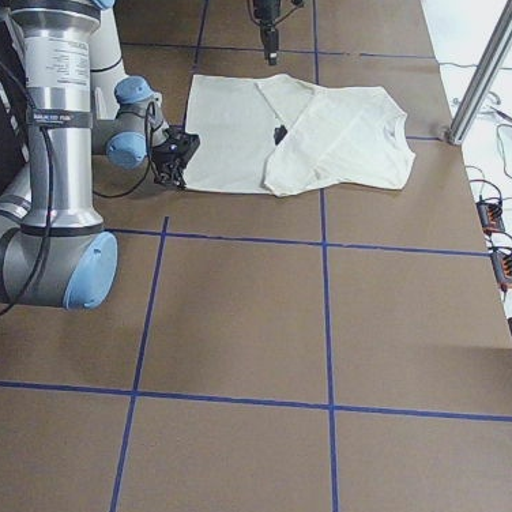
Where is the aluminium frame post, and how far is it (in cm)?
(500, 36), 116.6 cm
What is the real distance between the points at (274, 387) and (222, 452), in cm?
16.5
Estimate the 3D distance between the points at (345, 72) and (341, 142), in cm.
33.3
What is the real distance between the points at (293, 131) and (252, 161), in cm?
16.9
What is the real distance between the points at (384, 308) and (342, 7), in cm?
126.6
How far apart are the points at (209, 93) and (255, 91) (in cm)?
14.4
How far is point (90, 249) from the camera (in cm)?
70.3
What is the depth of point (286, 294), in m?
1.152
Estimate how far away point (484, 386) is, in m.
1.032
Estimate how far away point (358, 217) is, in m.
1.290
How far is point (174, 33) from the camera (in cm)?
176.4
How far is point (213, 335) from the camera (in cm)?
109.5
